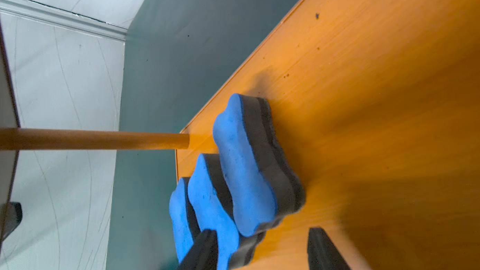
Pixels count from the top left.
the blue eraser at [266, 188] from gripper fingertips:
2.6 centimeters
